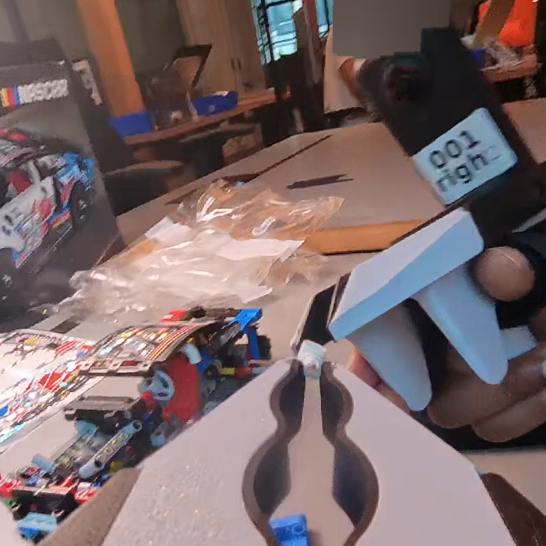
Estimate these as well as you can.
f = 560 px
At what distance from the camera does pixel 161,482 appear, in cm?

Pixel 161,482 sits 8.9 centimeters from the camera.

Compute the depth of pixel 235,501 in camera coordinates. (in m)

The camera is separated from pixel 235,501 by 0.084 meters.

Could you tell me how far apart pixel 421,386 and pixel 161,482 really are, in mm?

The 3D distance between pixel 421,386 and pixel 161,482 comes to 150 millimeters.

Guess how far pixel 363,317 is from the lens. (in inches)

Measured from the camera, pixel 363,317 is 6.4 inches away.

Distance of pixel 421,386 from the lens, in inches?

Relative to the camera, pixel 421,386 sits at a depth of 8.5 inches.

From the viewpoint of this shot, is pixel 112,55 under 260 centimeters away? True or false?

False.

